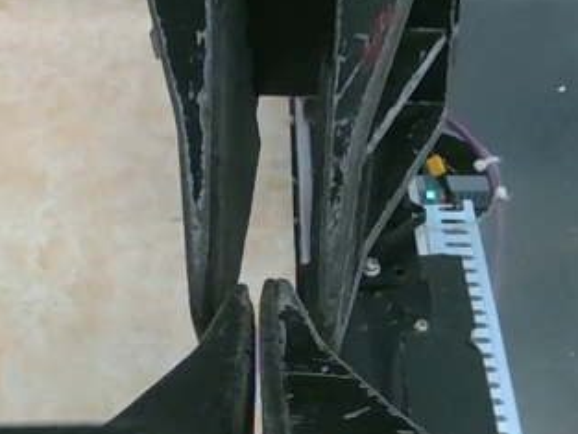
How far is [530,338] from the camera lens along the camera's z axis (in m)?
0.530

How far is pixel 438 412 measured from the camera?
493 mm

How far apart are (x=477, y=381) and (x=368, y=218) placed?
14.23 inches

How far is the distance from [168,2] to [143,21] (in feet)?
1.906

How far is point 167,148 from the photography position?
2.030ft

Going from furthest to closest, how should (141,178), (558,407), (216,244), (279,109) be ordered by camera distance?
(279,109) → (141,178) → (558,407) → (216,244)

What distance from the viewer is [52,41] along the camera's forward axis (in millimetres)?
686

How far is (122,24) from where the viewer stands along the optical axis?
70.4 centimetres

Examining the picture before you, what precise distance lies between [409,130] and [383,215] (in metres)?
0.025

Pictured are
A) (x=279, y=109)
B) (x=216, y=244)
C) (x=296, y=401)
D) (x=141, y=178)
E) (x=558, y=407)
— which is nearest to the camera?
(x=296, y=401)

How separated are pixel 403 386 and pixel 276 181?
0.185m

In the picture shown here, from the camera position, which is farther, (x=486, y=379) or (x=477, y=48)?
(x=477, y=48)

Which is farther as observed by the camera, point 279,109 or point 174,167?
point 279,109

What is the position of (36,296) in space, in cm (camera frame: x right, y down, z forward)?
(-17.1, 5.3, 53.4)

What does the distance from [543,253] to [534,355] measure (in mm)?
82

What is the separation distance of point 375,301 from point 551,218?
0.154 metres

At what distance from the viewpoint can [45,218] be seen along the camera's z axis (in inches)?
22.55

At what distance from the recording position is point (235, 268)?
6.89 inches

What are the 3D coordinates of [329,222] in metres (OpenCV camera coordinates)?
(0.007, 0.001, 0.150)

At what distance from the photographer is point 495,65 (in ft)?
2.261

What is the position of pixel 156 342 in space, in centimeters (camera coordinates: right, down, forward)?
(-8.7, 8.1, 51.8)

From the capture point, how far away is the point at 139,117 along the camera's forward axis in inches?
25.10
